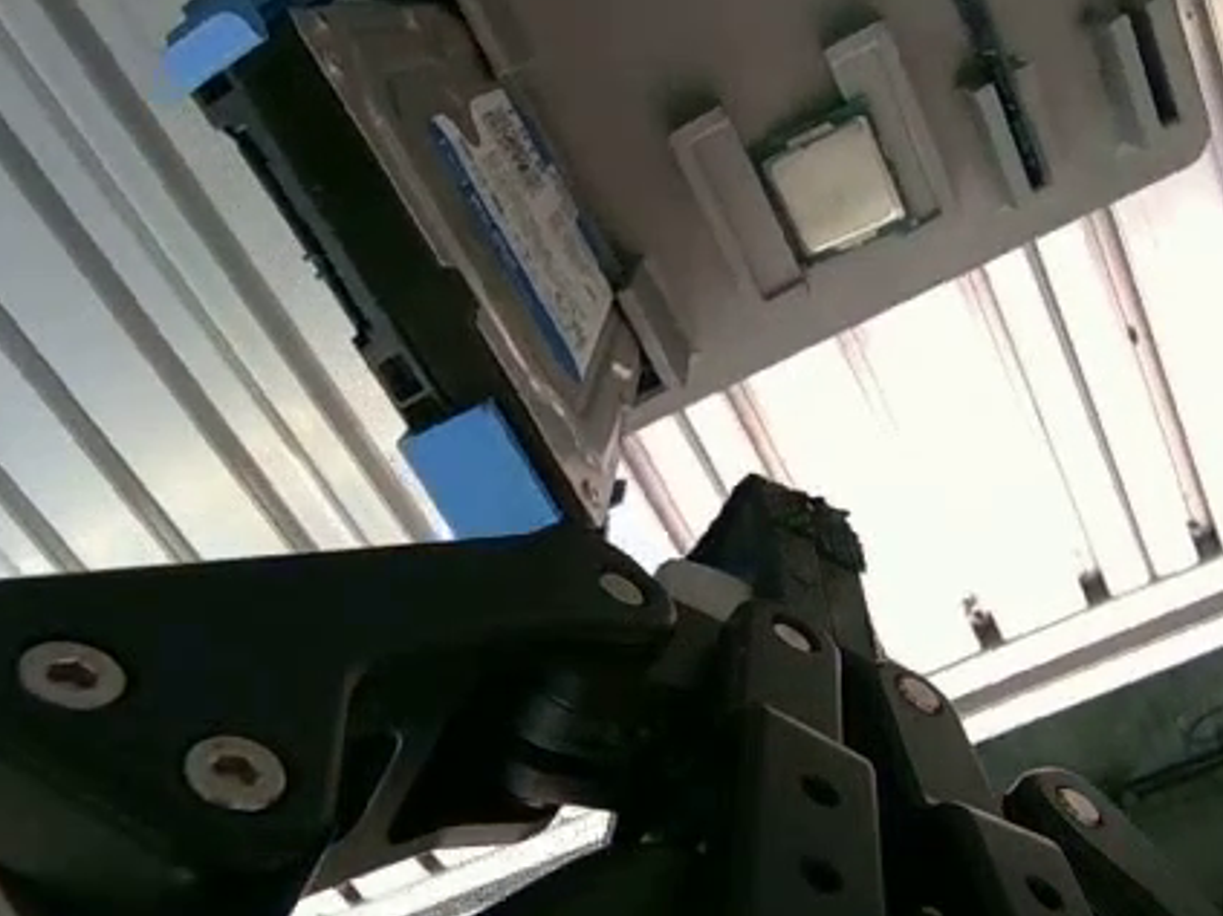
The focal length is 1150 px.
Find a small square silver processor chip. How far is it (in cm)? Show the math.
Location: (834, 183)
Endpoints: (809, 132), (864, 240)
Span in the image = √((864 − 809)² + (240 − 132)²) = 121 px
Physical span ≈ 3.3 cm
Depth = focal length × physical span ÷ span in the image = 1150 × 3.3 ÷ 121 = 31.4 cm
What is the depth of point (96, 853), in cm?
6.7
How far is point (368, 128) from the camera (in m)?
0.191
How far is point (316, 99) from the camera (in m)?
0.186
